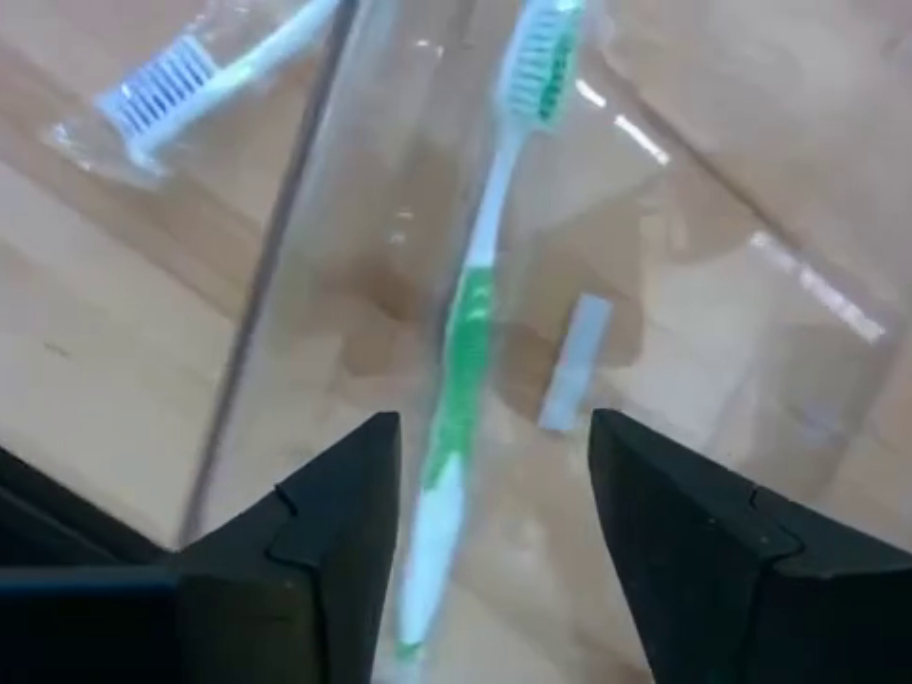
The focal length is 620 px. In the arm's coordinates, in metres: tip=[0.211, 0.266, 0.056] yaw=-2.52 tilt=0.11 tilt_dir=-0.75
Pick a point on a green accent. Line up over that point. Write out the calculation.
Green accent: at (468, 323)
Going straight down, the gripper lands at: (495, 350)
Gap right in the image ≈ -0.008 m
Gap up in the image ≈ 0.008 m
Image right, in the arm's axes = (cos(yaw), sin(yaw)) = (cos(-2.52), sin(-2.52)) = (-0.813, -0.582)
Image up, in the arm's axes = (-sin(yaw), cos(yaw)) = (0.582, -0.813)
Move = gap right × image right + gap up × image up = -0.008 × (-0.813, -0.582) + 0.008 × (0.582, -0.813) = (0.011, -0.002) m
New position = tip + move = (0.211, 0.266) + (0.011, -0.002) = (0.222, 0.264) m
Distance to move = √(0.011² + (-0.002)²) = 0.011 m
Lined up before the move (within 0.02 m)? 0.011 < 0.02, so yes
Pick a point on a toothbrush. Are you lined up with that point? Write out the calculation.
Toothbrush: at (540, 56)
Going straight down, the gripper lands at: (495, 350)
Gap right in the image ≈ 0.008 m
Gap up in the image ≈ 0.071 m
Image right, in the arm's axes = (cos(yaw), sin(yaw)) = (cos(-2.52), sin(-2.52)) = (-0.813, -0.582)
Image up, in the arm's axes = (-sin(yaw), cos(yaw)) = (0.582, -0.813)
Move = gap right × image right + gap up × image up = 0.008 × (-0.813, -0.582) + 0.071 × (0.582, -0.813) = (0.035, -0.062) m
New position = tip + move = (0.211, 0.266) + (0.035, -0.062) = (0.246, 0.204) m
Distance to move = √(0.035² + (-0.062)²) = 0.071 m
Lined up (within 0.02 m)? 0.071 ≥ 0.02, so no
